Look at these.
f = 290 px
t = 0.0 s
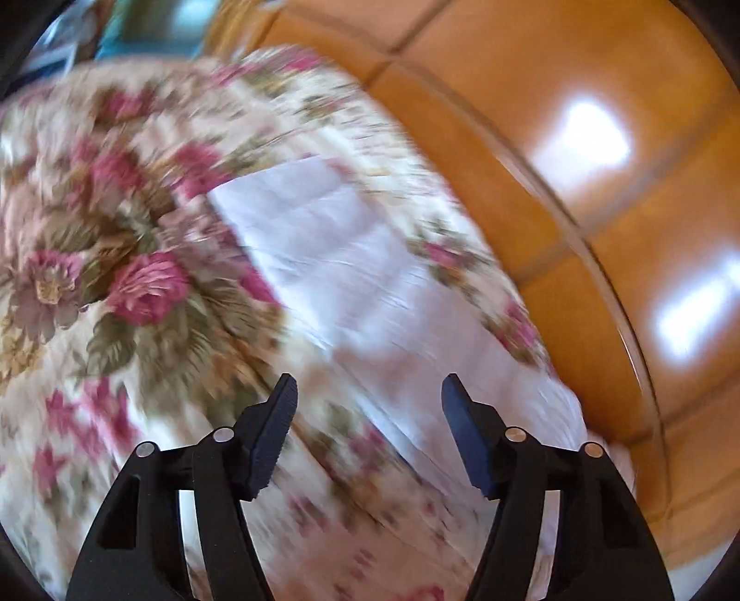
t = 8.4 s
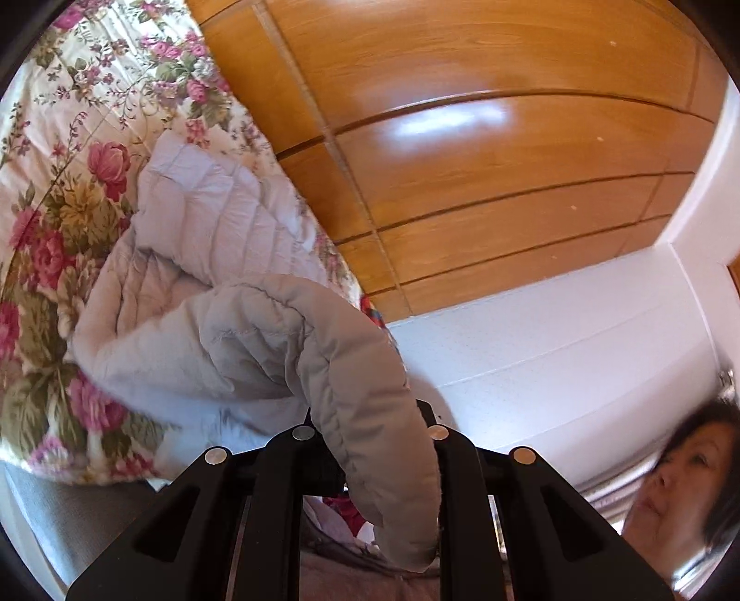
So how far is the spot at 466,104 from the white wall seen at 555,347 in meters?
about 1.280m
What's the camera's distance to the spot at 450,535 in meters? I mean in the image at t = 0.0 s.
about 0.149m
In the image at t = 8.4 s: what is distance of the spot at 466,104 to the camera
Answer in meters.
about 0.523m
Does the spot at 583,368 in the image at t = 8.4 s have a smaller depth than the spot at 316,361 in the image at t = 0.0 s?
no
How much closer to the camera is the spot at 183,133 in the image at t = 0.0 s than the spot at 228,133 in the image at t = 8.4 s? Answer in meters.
0.182m
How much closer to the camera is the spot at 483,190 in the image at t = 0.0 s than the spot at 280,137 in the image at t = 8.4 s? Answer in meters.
0.213m
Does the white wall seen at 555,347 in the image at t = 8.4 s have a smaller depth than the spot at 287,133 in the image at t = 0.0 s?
no
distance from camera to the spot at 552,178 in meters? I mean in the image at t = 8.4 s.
about 0.752m
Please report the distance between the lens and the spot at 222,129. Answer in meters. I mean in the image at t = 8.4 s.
about 0.356m
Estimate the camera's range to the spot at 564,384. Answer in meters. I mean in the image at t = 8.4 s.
about 1.209m
